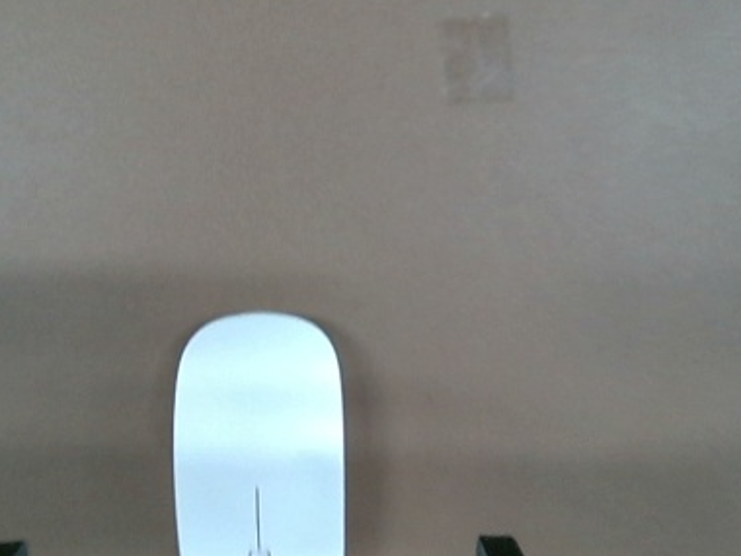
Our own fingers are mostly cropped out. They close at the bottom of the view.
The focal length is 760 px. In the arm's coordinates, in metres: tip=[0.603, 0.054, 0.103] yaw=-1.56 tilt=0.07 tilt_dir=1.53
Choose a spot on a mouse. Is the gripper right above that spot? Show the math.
Mouse: pixel (260, 469)
Spot straight below the gripper: (297, 417)
Gap right in the picture: about -0.014 m
Gap up in the picture: about -0.020 m
Picture right, in the arm's axes = (cos(yaw), sin(yaw)) = (cos(-1.56), sin(-1.56)) = (0.011, -1.000)
Picture up, in the arm's axes = (-sin(yaw), cos(yaw)) = (1.000, 0.011)
Move = gap right * picture right + gap up * picture up = -0.014 * (0.011, -1.000) + (-0.020) * (1.000, 0.011) = (-0.020, 0.014) m
Target = tip + move = (0.603, 0.054) + (-0.020, 0.014) = (0.583, 0.068) m
Length of the move = sqrt((-0.020)^2 + 0.014^2) = 0.024 m
Lined up (within 0.02 m)? 0.024 >= 0.02, so no
